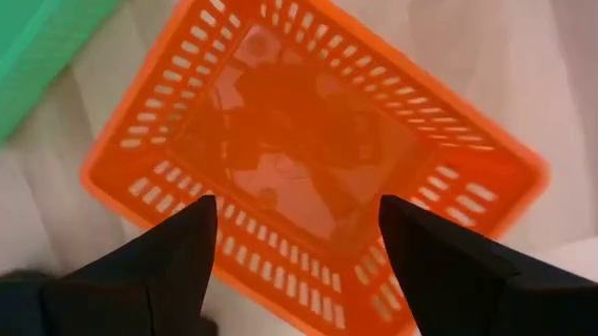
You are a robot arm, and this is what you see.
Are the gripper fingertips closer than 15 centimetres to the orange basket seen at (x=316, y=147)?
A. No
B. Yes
B.
